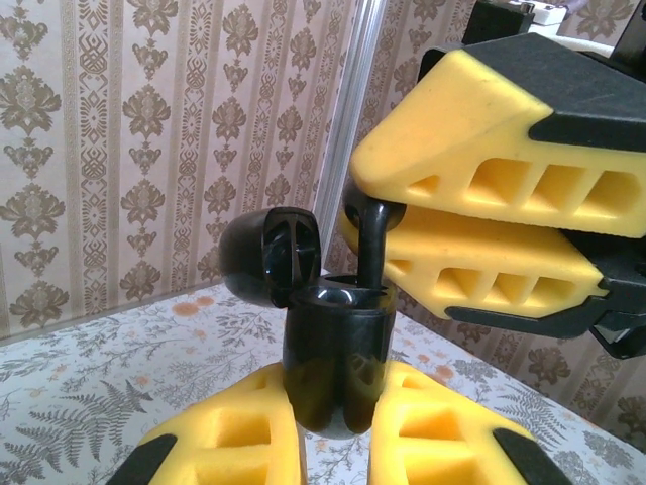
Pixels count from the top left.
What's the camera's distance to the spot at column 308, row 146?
32.6 inches
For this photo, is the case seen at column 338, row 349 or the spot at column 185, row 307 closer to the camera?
the case seen at column 338, row 349
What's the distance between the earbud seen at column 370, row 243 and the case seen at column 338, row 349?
1.0 inches
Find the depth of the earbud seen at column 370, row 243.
3.4 inches
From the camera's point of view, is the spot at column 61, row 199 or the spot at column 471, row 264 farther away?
the spot at column 61, row 199
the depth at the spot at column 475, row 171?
3.4 inches
